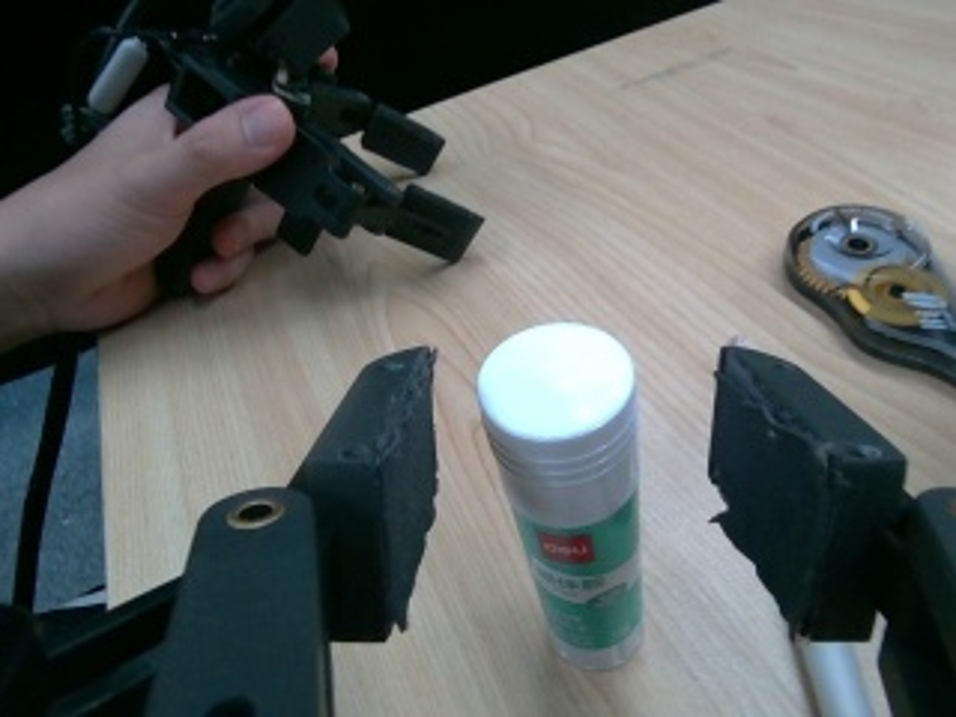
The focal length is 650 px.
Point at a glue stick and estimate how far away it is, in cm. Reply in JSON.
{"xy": [569, 479], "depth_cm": 8.9}
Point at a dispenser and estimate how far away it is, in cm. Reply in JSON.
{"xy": [894, 300], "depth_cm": 21.8}
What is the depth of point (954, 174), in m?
0.285
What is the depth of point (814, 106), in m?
0.347
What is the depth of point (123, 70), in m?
0.262
